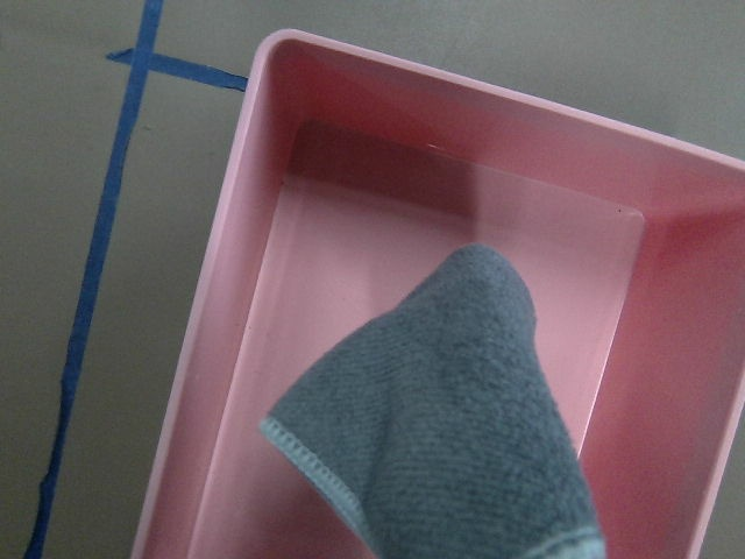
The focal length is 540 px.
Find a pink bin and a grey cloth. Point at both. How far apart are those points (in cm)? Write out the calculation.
Pink bin: pixel (376, 162), depth ≈ 32.0 cm
Grey cloth: pixel (423, 425), depth ≈ 15.3 cm
Offset in the image plane ≈ 11.1 cm
Depth offset = 32.0 - 15.3 = 16.7 cm
Distance = √(offset in the image plane² + depth offset²) = √(11.1² + 16.7²) = 20.1 cm
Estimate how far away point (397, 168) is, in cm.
32.1
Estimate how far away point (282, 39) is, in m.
0.21
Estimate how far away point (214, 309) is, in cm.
23.7
